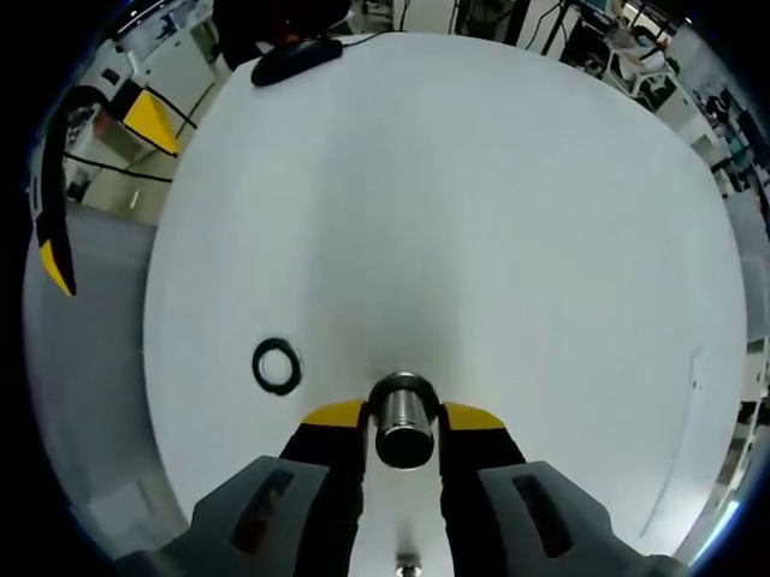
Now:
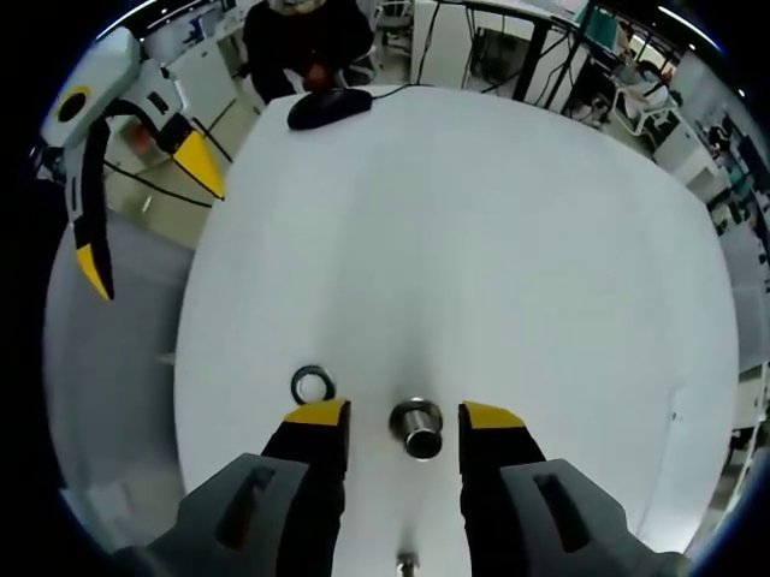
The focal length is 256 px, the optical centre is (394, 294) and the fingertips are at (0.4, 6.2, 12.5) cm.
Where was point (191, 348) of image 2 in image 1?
[158, 334]
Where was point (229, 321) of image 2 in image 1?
[191, 298]
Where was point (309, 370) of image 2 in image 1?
[272, 345]
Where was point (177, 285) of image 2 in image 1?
[140, 266]
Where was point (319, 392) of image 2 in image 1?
[284, 371]
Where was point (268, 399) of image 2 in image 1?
[239, 382]
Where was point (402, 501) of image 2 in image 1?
[397, 501]
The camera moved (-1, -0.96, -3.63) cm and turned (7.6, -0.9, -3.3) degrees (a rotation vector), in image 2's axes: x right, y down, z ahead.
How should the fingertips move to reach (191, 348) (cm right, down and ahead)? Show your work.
In image 1: (158, 334)
Lens distortion: too large to triangulate
Depth by eye: about 17.7 cm
Right of the camera: about -18.6 cm
Down from the camera: about 5.0 cm
Offset = (right, down, depth) - fingertips = (-18.6, 5.0, 17.7) - (0.4, 6.2, 12.5) = (-19.0, -1.2, 5.2) cm
Between the fingers? no
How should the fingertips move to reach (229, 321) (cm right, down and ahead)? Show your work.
In image 1: (191, 298)
Lens distortion: too large to triangulate
Depth by eye: about 18.5 cm
Right of the camera: about -14.1 cm
Down from the camera: about 2.3 cm
Offset = (right, down, depth) - fingertips = (-14.1, 2.3, 18.5) - (0.4, 6.2, 12.5) = (-14.5, -3.9, 6.0) cm
Between the fingers? no
